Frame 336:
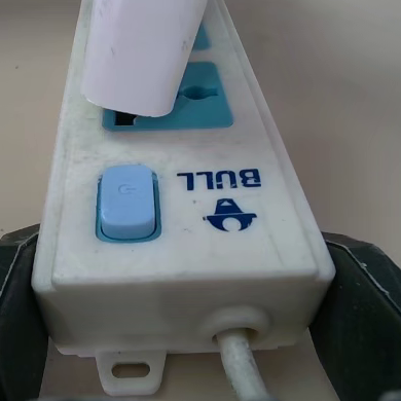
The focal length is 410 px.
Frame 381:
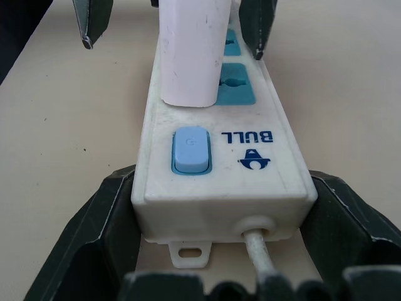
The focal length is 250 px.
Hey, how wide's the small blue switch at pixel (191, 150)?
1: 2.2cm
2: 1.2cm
2
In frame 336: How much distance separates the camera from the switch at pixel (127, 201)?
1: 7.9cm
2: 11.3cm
1
